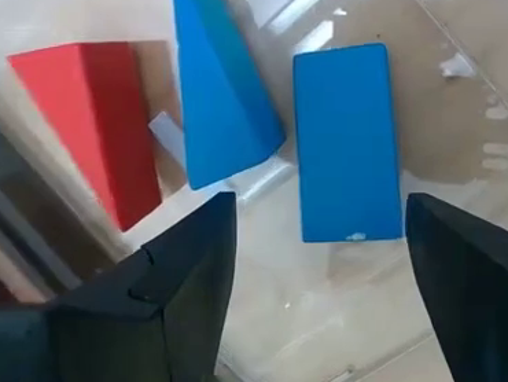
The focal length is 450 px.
Question: If the blue block at (348,146) were packed so it is in the same image column as the red block at (81,81), would that mean pushing it left?
Answer: yes

Question: Turning the picture a quarter turn counterclockwise, is the blue block at (348,146) then below or above the red block at (81,81)?
Answer: above

Question: If pixels are streamed from the bottom row upward, does the blue block at (348,146) arrive after the red block at (81,81)?
Answer: no

